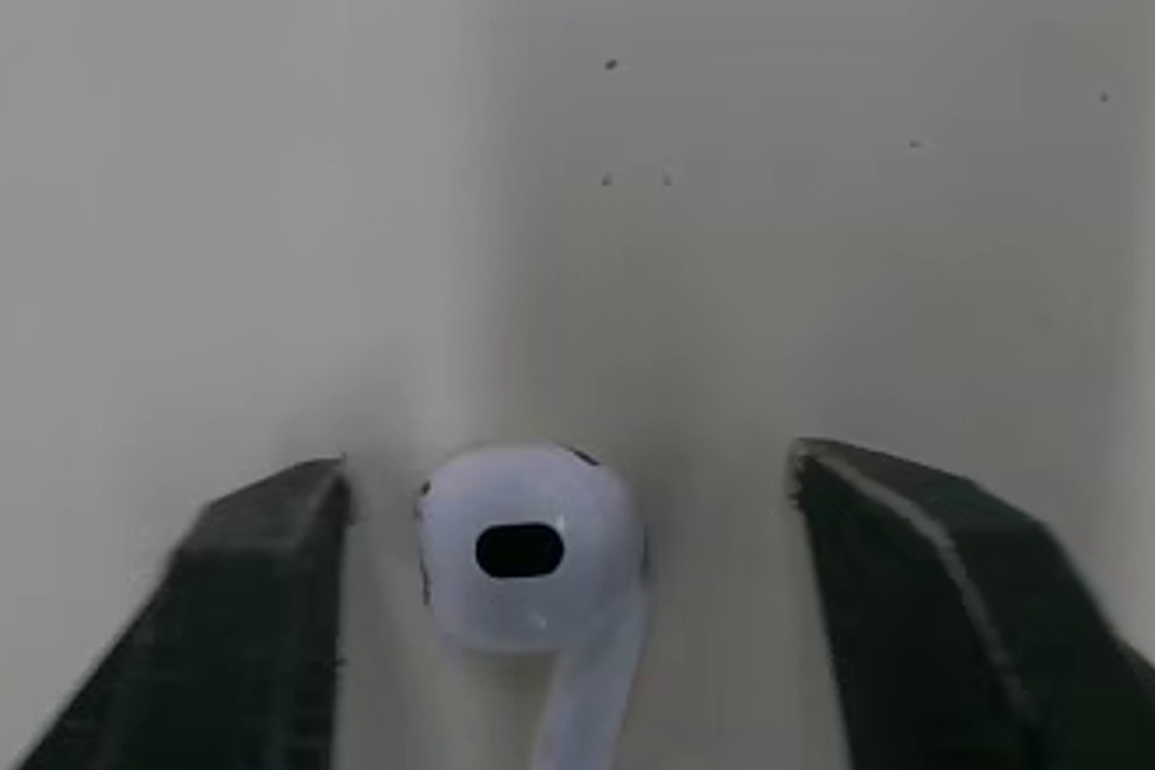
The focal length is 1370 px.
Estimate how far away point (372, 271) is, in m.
0.102
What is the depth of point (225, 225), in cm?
10.2
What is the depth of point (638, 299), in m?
0.102
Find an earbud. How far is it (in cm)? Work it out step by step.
Pixel: (533, 565)
Opposite edges: (439, 628), (645, 628)
Apparent size = 645 - 439 = 206 px
Physical size ≈ 1.6 cm
Depth = focal length · physical size / apparent size = 1370 · 1.6 / 206 = 10.6 cm
